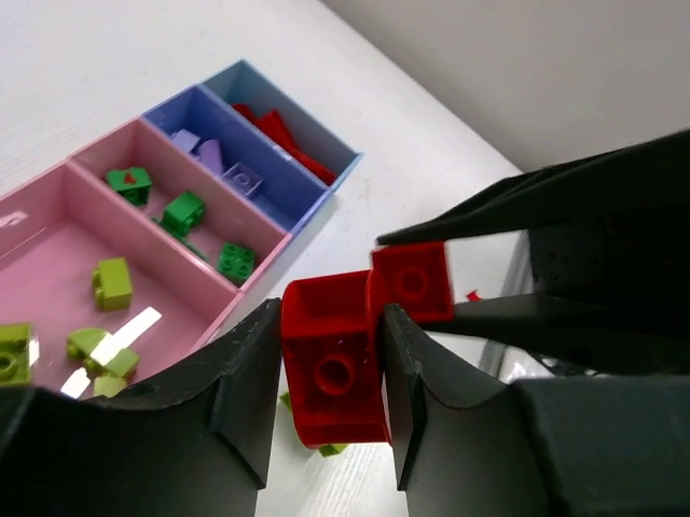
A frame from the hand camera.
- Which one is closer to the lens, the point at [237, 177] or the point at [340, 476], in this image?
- The point at [340, 476].
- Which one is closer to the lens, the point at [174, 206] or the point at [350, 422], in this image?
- The point at [350, 422].
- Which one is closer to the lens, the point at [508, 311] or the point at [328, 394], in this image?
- The point at [328, 394].
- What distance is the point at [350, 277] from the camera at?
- 14.6 centimetres.
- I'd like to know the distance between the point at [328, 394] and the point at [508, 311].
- 8.4 centimetres.
